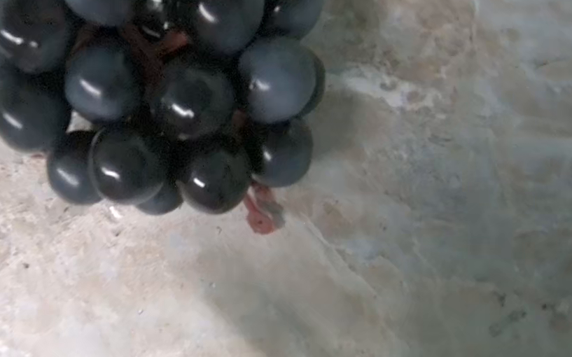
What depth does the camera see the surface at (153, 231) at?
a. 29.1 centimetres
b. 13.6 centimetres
b.
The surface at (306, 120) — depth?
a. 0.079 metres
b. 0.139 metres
b.
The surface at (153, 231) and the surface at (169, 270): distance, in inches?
0.5 inches.
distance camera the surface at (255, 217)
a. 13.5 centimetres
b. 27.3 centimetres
a.
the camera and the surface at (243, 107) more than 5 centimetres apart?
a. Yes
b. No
a.
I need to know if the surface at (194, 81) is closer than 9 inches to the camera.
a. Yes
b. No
a.
